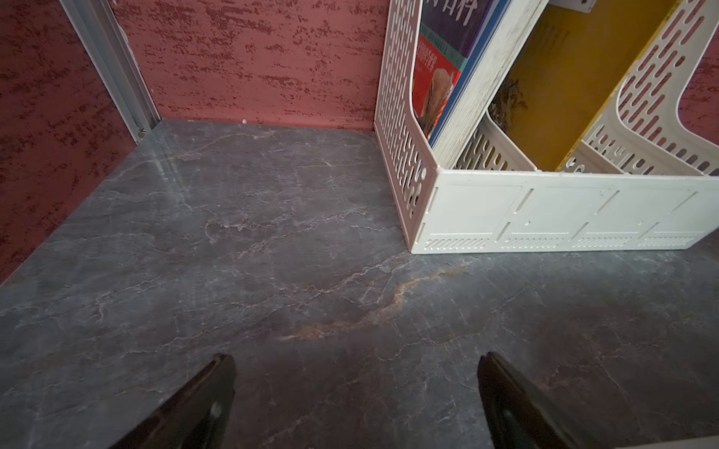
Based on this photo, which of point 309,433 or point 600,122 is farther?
point 600,122

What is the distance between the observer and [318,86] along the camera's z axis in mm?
390

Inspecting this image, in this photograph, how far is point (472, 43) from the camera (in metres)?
0.194

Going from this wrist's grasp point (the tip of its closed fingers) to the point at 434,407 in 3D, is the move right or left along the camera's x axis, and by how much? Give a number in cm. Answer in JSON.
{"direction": "right", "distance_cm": 5.0}

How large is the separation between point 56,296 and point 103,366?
0.075 meters

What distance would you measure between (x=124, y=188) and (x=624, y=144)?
538mm

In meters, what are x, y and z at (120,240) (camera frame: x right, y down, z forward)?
(-0.209, 0.015, 0.223)

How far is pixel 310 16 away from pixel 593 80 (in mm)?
319

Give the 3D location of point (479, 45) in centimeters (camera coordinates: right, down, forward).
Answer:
(9.5, -12.8, 19.5)

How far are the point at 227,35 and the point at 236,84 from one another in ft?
0.192

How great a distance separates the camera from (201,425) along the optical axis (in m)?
0.080

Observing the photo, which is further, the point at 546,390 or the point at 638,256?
the point at 638,256

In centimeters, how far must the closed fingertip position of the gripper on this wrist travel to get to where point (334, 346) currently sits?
9.3

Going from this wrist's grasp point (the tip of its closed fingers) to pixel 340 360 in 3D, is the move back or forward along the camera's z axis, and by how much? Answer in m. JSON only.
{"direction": "forward", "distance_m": 0.079}

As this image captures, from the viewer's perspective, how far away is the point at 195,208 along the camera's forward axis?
25.7cm

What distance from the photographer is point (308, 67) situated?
37.2 cm

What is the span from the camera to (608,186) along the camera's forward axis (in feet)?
0.669

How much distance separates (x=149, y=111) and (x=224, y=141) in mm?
149

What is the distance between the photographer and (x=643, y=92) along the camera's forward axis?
1.059 feet

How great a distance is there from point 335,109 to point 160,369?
1.224 ft

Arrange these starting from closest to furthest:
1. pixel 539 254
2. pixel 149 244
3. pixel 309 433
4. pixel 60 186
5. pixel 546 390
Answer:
pixel 309 433
pixel 546 390
pixel 149 244
pixel 539 254
pixel 60 186

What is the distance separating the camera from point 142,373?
0.521ft

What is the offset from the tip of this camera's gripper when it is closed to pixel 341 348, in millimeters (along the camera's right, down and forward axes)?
(-11, 34, 85)

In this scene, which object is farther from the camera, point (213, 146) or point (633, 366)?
point (213, 146)

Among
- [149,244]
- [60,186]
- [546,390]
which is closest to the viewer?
[546,390]

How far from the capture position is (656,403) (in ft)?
0.575

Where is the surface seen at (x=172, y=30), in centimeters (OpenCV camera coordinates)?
(-24.3, -23.6, 33.1)
